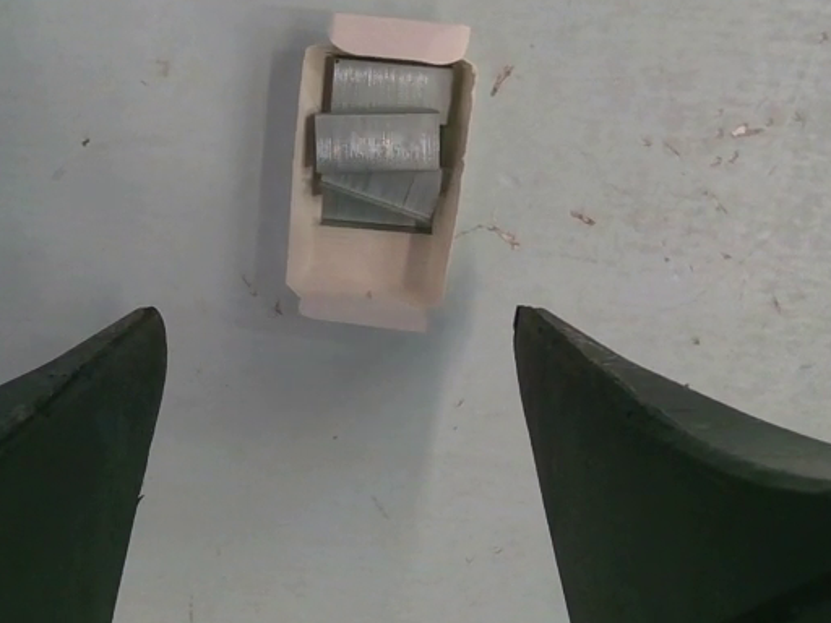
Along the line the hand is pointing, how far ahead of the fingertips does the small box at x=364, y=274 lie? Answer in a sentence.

The gripper's remaining advance to be level with the small box at x=364, y=274 is 0.017 metres.

